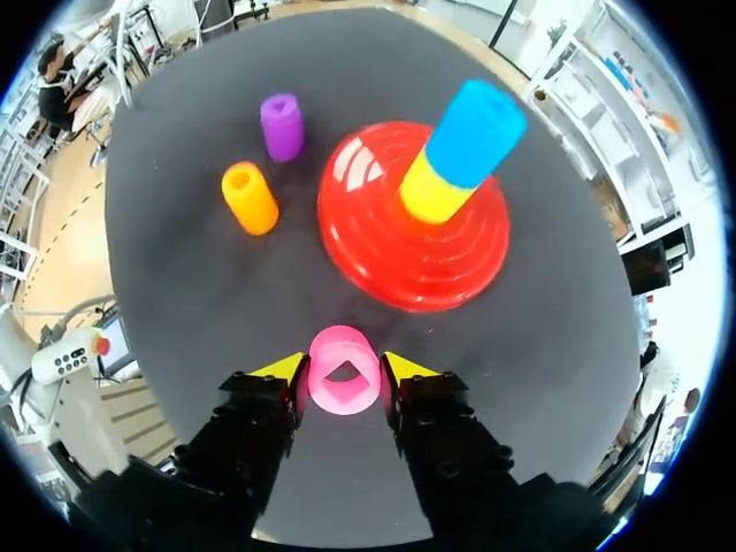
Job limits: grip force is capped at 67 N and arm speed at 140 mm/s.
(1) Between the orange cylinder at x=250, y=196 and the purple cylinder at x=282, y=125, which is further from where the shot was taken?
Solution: purple cylinder
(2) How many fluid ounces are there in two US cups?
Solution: There are 16 US fluid ounces in two US cups.
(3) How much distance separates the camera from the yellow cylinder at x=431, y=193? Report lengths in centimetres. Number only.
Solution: 14.6
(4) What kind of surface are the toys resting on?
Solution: They are resting on a dark grey tabletop.
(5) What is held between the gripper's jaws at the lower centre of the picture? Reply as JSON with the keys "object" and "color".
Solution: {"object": "hollow cylinder", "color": "pink"}
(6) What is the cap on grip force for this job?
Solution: 67 N
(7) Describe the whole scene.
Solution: A robot gripper holds a pink hollow piece above a dark table. On the table are a round red base with a yellow and a blue piece stacked on it, plus separate purple and orange cylinders. A bright room with shelves and a seated person can be seen around the table.
